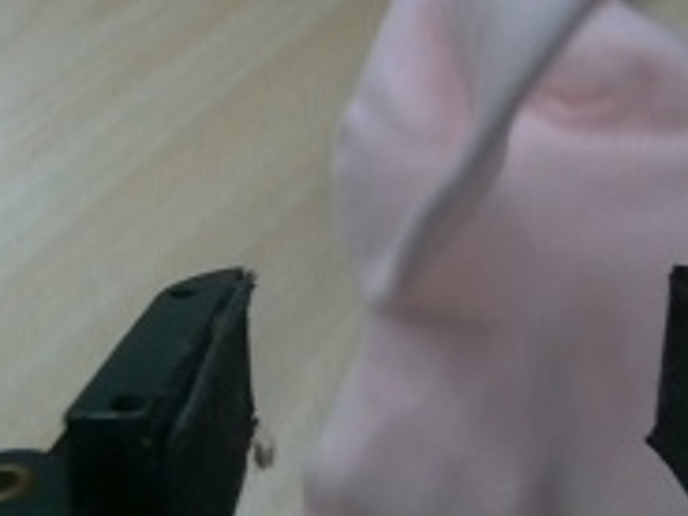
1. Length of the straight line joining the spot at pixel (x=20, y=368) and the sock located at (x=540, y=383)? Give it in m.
roughly 0.099m
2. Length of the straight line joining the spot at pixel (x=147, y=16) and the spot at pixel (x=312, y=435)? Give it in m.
roughly 0.128m
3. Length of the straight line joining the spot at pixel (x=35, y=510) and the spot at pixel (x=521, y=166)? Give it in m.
roughly 0.113m
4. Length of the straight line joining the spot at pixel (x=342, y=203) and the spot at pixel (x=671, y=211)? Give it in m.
roughly 0.066m
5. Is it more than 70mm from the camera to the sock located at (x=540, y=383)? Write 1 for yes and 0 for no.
1
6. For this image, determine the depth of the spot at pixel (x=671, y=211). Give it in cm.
It's roughly 13.5cm from the lens.
